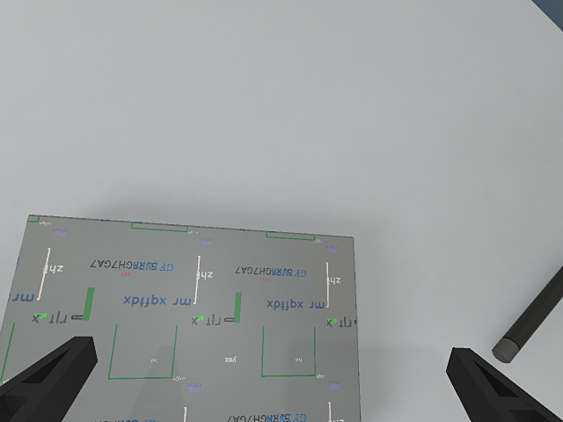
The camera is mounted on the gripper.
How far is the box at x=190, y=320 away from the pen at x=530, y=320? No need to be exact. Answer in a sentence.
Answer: The real-world distance between the box at x=190, y=320 and the pen at x=530, y=320 is approximately 17 centimeters.
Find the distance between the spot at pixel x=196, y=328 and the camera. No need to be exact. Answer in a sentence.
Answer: The camera sees the spot at pixel x=196, y=328 at a depth of 13 centimeters.
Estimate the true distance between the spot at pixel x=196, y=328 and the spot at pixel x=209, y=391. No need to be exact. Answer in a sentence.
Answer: The segment joining the spot at pixel x=196, y=328 and the spot at pixel x=209, y=391 has a length of 2 centimeters.
